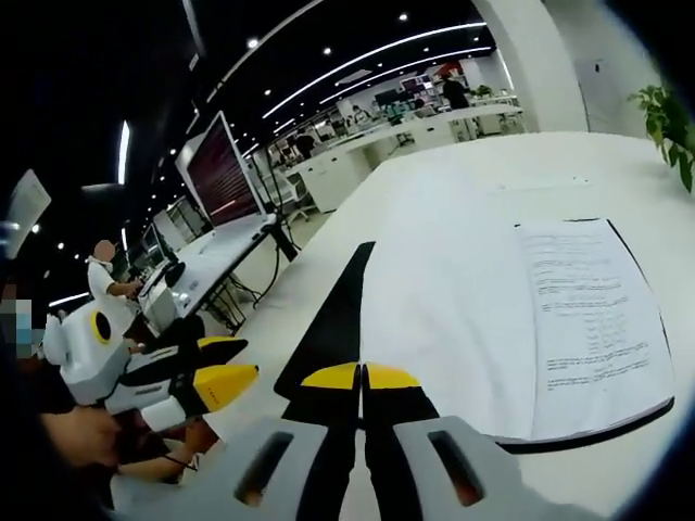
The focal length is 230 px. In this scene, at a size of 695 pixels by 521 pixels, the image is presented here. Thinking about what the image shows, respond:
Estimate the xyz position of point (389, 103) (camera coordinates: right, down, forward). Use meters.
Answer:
(0.771, -3.807, 4.369)

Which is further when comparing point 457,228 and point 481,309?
point 457,228

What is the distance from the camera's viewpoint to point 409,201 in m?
0.537

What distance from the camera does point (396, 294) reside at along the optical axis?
0.307 meters

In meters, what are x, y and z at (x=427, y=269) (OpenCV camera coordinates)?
(0.101, 0.005, 0.317)

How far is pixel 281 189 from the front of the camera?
9.811 ft

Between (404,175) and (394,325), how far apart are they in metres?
0.609

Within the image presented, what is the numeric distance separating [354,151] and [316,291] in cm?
248.4

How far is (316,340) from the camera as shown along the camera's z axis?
30.4 centimetres

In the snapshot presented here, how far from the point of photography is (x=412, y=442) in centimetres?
4.7

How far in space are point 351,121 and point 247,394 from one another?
6189 millimetres

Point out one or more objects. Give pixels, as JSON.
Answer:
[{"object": "printed sheet", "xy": [592, 315]}]

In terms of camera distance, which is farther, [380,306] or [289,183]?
[289,183]

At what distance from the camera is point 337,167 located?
2.440m

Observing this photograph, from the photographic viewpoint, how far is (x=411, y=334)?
0.244 meters

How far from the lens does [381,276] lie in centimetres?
35.3

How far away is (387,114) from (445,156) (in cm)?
493.9

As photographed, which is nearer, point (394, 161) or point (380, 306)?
point (380, 306)
